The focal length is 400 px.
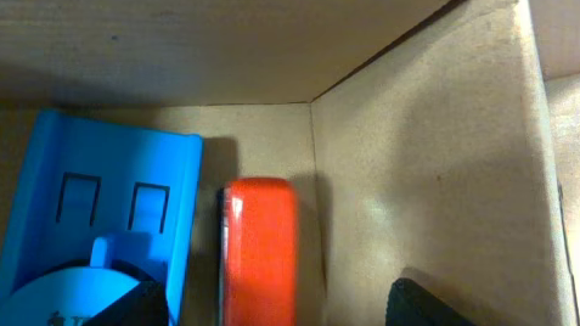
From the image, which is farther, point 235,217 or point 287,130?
point 287,130

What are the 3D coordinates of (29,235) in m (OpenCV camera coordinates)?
(-0.075, 0.021, 0.110)

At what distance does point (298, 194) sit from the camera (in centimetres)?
15.5

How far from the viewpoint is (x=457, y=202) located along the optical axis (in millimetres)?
84

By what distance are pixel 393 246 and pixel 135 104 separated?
0.315 feet

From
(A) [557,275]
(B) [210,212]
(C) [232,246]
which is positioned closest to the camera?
(A) [557,275]

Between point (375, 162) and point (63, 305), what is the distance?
96mm

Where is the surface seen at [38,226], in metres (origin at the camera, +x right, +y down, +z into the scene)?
(-0.074, 0.019, 0.113)

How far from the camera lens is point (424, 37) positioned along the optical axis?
9.1 centimetres

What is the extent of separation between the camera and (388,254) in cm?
11.0

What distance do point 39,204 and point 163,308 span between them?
0.054 metres

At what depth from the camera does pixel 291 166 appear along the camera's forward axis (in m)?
0.155

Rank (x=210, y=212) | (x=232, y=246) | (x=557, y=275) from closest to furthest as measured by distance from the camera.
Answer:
(x=557, y=275) < (x=232, y=246) < (x=210, y=212)

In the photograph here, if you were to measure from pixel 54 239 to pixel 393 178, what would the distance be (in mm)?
100

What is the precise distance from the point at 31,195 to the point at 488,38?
0.123 metres

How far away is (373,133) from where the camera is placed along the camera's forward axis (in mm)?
113

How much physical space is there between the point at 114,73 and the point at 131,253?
54mm

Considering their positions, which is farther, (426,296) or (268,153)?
(268,153)

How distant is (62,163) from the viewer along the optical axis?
119 millimetres

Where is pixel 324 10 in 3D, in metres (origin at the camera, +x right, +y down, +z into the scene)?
(0.007, -0.030, 0.079)

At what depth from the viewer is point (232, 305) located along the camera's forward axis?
10.9 cm

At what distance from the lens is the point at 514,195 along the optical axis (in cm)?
7.1

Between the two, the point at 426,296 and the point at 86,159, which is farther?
the point at 86,159
